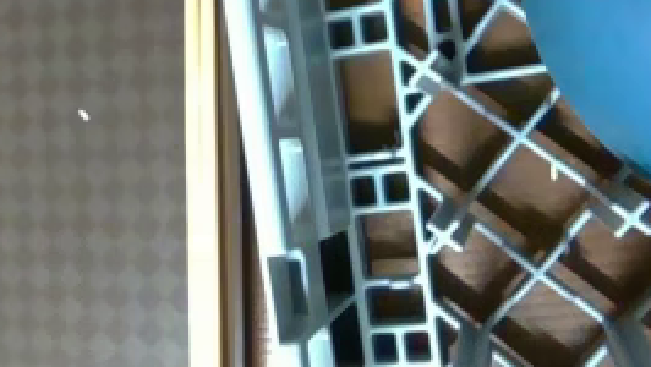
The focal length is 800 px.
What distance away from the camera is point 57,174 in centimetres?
38.7

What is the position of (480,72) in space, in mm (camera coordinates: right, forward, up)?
(60, 335, 45)

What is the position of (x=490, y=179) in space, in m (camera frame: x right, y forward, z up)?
(0.064, 0.332, 0.001)

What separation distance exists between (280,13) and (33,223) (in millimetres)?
188

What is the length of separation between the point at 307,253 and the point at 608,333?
0.122m

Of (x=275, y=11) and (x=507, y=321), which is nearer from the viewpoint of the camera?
(x=275, y=11)

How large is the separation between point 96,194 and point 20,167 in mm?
46

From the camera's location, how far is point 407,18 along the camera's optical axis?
0.340 m

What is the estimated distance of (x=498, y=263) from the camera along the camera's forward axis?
1.132 feet

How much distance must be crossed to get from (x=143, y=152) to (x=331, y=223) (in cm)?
11.1

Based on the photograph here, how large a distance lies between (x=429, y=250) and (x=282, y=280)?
0.086m

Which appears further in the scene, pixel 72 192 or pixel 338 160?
pixel 72 192

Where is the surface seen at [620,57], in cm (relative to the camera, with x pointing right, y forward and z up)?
(8.0, 23.9, 3.5)

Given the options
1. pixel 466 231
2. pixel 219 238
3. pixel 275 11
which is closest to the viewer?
pixel 275 11

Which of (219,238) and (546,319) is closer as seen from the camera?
(546,319)

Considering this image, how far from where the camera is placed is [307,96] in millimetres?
309

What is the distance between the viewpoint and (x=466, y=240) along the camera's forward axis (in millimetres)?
332

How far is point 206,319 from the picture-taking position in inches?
14.73

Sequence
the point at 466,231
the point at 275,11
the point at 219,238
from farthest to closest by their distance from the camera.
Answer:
1. the point at 219,238
2. the point at 466,231
3. the point at 275,11

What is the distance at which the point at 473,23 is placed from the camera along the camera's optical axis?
0.334 meters

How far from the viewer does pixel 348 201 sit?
0.340 meters

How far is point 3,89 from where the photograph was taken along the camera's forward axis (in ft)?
1.280

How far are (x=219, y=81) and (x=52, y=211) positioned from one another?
0.111 metres
